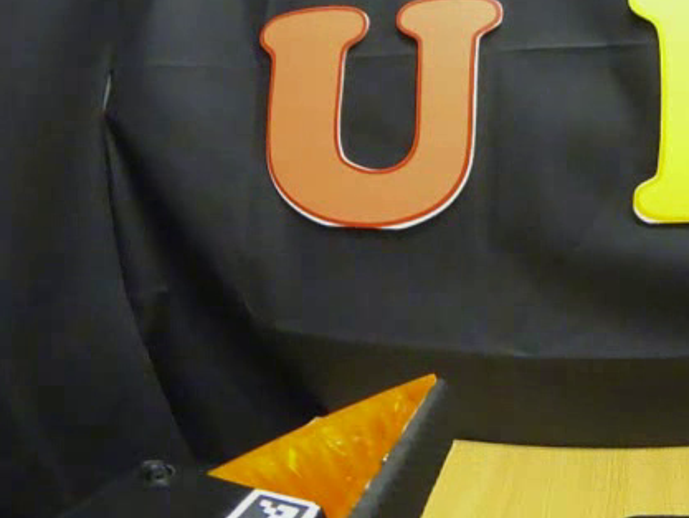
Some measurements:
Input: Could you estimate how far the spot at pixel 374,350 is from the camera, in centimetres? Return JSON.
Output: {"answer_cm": 49.7}
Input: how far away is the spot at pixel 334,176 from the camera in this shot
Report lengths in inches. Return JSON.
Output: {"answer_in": 18.7}
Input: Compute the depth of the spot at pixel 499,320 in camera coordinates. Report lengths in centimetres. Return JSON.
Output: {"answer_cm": 42.8}
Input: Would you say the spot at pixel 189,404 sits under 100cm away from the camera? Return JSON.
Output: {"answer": true}
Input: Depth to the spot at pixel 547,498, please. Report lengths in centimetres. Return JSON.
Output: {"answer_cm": 44.0}
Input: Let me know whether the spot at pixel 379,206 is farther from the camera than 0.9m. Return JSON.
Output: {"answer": false}
